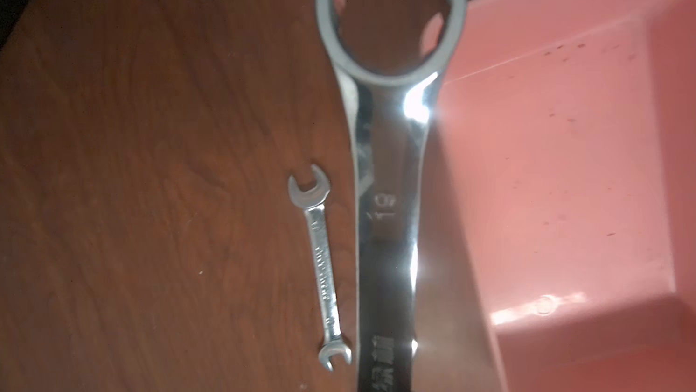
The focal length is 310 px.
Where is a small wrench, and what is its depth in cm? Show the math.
Pixel: (325, 269)
Edges: (309, 189), (339, 355)
Size in the image = sqrt((339 - 309)**2 + (355 - 189)**2) = 169 px
Real size ~ 13.1 cm
Distance from the camera = focal length * real size / size in the image = 310 * 13.1 / 169 = 24.0 cm
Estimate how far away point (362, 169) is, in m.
0.07
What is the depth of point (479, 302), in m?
0.24
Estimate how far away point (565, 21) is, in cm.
19.6
